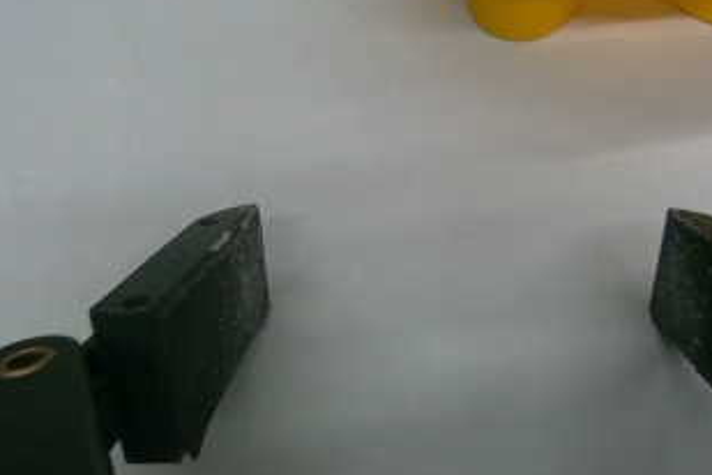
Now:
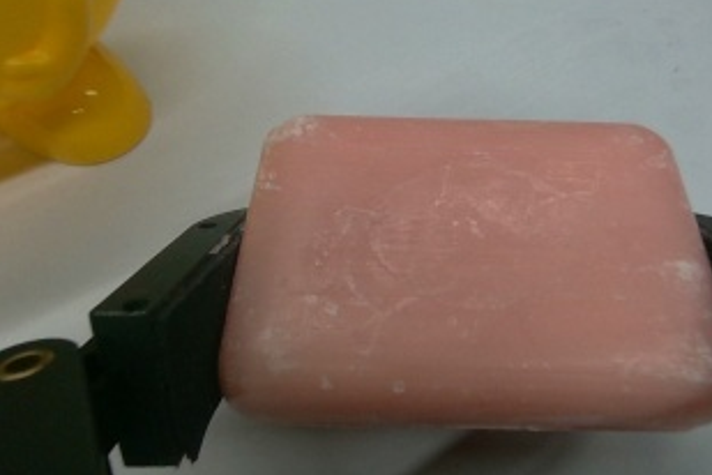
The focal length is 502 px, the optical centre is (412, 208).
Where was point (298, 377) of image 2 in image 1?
out of view
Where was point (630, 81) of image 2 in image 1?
out of view
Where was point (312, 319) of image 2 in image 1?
out of view
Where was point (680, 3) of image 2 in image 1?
out of view
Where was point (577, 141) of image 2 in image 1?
out of view
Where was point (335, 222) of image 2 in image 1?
out of view
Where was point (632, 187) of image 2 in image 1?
out of view
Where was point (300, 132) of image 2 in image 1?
out of view
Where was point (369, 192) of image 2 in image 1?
out of view
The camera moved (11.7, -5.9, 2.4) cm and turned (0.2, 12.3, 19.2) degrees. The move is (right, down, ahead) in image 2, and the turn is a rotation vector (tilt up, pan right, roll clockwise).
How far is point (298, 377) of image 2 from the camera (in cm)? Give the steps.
In image 1: out of view, so can't triangulate
Depth by eye ~ 6.6 cm
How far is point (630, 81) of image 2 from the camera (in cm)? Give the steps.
In image 1: out of view, so can't triangulate
Depth by eye ~ 15.0 cm
